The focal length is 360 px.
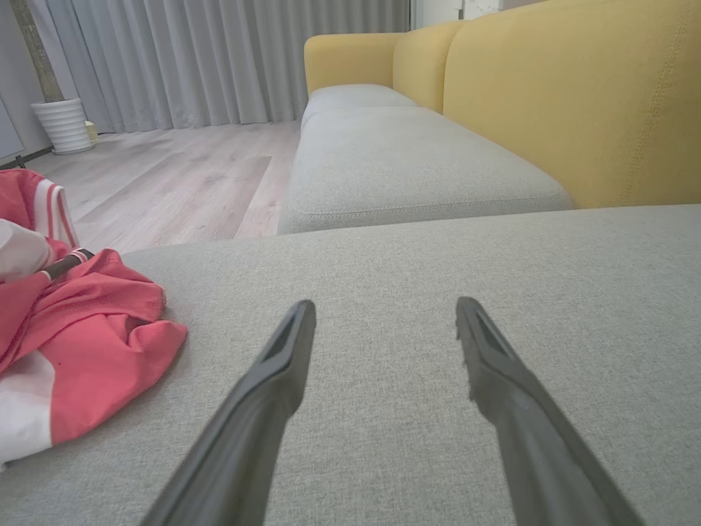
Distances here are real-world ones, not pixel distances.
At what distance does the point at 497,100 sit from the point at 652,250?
82.8cm

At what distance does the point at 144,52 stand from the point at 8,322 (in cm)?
389.6

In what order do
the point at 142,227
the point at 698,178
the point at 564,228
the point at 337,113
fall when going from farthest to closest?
the point at 142,227, the point at 337,113, the point at 698,178, the point at 564,228

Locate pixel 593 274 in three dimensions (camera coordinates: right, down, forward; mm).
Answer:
(222, 10, 305)

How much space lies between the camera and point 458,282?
31.5 cm

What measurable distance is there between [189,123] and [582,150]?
145.54 inches

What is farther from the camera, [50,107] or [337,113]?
[50,107]

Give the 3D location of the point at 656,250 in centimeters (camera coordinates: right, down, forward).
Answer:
(31.4, -1.3, 33.3)

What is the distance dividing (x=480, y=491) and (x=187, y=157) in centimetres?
271.7

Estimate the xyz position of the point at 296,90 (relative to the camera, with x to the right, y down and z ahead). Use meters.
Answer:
(-0.509, -1.643, 3.503)

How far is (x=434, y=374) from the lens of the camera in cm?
23.0

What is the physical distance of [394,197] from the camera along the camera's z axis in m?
0.630

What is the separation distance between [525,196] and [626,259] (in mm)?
331

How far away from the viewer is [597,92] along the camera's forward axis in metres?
0.615

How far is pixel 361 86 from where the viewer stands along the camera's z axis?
7.860 feet

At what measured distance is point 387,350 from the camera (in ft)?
0.830

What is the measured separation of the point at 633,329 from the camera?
242 mm

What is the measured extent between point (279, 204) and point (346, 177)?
0.996m

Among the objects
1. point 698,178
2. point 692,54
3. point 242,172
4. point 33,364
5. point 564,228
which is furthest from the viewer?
point 242,172

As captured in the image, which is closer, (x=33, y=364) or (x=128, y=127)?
(x=33, y=364)

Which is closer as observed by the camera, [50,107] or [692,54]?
[692,54]

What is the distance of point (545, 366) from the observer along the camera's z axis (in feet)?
0.737

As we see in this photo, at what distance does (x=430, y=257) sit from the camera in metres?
0.361
